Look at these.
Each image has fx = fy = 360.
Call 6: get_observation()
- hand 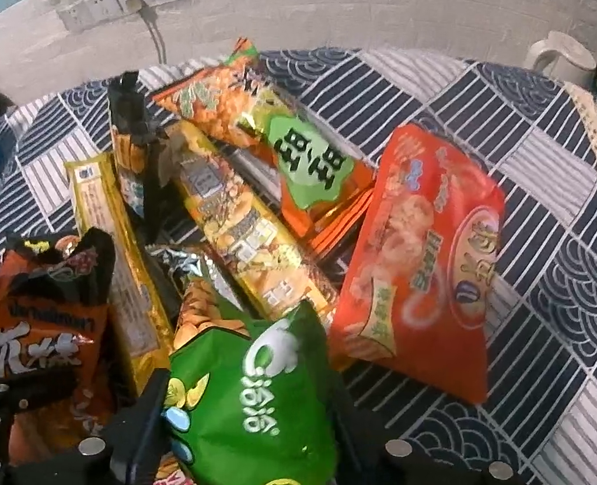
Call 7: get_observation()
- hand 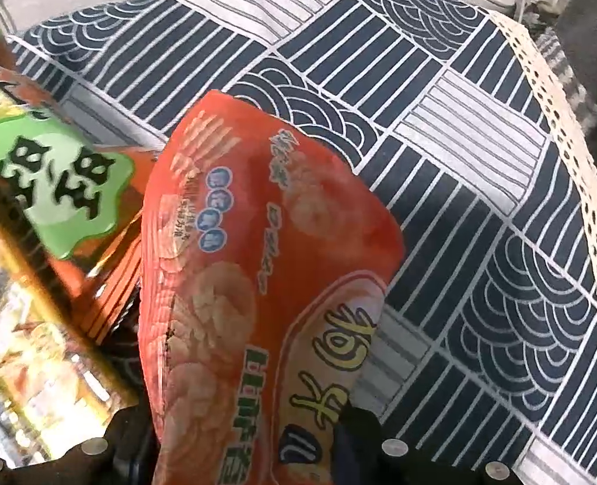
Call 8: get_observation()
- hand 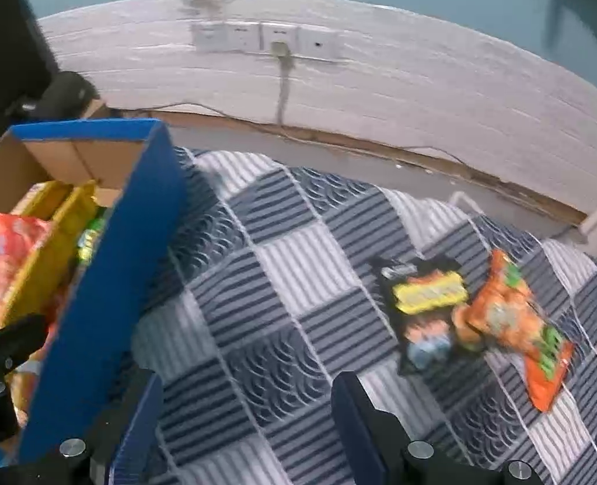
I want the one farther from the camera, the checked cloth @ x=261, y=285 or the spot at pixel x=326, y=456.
checked cloth @ x=261, y=285
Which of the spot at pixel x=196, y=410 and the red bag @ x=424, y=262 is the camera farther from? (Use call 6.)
red bag @ x=424, y=262
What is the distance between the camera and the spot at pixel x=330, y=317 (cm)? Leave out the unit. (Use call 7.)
9.6
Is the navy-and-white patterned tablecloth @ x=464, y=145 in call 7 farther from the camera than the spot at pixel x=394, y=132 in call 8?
No
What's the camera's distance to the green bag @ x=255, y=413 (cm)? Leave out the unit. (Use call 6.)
8.0
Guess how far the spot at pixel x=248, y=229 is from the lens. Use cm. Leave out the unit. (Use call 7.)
8.7
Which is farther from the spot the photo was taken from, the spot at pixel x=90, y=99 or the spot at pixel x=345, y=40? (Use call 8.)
spot at pixel x=90, y=99
